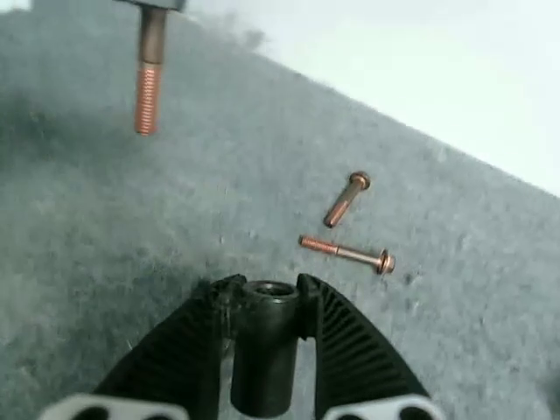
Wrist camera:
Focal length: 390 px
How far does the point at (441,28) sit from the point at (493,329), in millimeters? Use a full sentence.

A straight line from the point at (493,329) to the point at (441,28) would be 304 millimeters long.

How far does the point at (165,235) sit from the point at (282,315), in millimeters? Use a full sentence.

A straight line from the point at (282,315) to the point at (165,235) would be 199 millimeters long.

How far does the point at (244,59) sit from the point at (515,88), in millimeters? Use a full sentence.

A straight line from the point at (515,88) to the point at (244,59) would be 322 millimeters long.

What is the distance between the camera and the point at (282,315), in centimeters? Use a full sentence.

The point at (282,315) appears at a camera distance of 11.3 centimeters.

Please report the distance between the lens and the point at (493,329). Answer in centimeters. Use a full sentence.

Along the camera's viewing axis, the point at (493,329) is 30.1 centimeters out.

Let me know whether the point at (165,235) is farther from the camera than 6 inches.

yes

